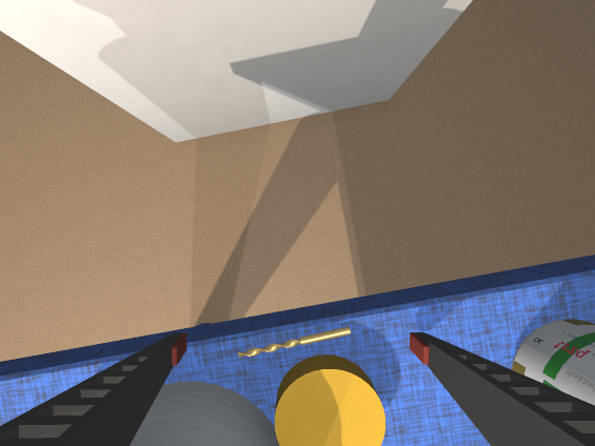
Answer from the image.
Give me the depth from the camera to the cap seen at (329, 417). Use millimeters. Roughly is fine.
146

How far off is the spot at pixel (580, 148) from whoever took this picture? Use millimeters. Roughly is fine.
854

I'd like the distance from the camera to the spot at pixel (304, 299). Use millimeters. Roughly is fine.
848

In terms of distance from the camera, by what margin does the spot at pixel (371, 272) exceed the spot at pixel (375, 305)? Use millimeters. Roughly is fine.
682

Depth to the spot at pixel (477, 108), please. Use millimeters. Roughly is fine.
847

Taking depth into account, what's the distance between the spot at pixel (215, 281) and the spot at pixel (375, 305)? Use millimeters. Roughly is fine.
727

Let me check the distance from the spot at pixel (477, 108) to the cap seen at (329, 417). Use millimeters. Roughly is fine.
899

